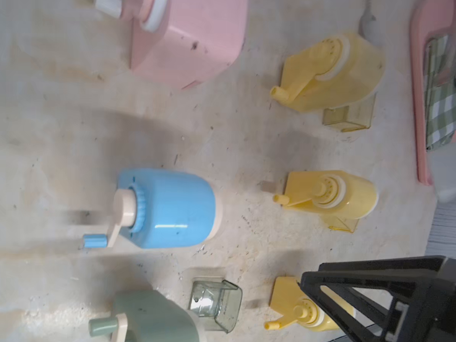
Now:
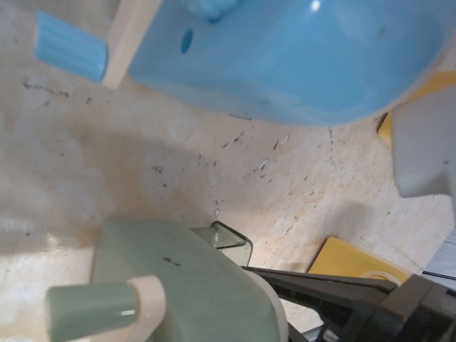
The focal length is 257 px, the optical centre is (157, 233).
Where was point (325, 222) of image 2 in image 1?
[269, 268]
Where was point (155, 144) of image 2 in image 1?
[136, 254]
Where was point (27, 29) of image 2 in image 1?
[79, 230]
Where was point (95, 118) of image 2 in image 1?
[107, 252]
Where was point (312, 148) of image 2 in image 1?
[234, 230]
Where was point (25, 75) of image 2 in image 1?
[79, 245]
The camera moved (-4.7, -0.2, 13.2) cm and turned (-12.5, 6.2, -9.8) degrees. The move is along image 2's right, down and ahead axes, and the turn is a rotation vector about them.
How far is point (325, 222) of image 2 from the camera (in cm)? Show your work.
In image 1: (269, 268)
Lens distortion: small
Corrected for the turn = (269, 268) rotated by (12.5, -6.2, 9.8) degrees = (234, 227)
Disparity in x = 234 − 325 = -91 px
Pixels from centre = 234 − 157 = 77 px
Depth = (focal length × move right − pixels from centre × move ahead) / disparity = (257 × (-4.7) − 77 × 13.2) / (-91) = (-1207.9 − 1016.4) / (-91) = -2224.3 / (-91) = 24.4 cm
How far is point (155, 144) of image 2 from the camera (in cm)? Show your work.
In image 1: (136, 254)
Lens distortion: small, but non-square pixels can throw off triangulation
Depth by eye ≈ 12.5 cm
